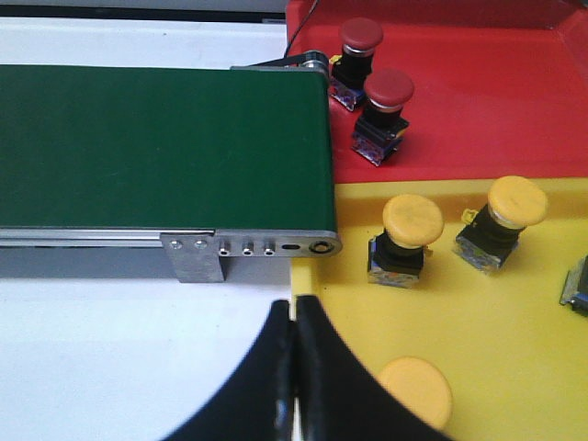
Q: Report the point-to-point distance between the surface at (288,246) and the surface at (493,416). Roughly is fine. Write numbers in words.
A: Seven inches.
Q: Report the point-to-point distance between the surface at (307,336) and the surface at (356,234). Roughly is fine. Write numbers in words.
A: Eleven inches.
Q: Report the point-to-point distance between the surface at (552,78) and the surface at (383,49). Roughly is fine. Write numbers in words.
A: Seven inches.
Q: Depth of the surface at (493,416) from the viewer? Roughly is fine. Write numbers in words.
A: Eleven inches.
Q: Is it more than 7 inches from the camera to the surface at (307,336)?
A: No.
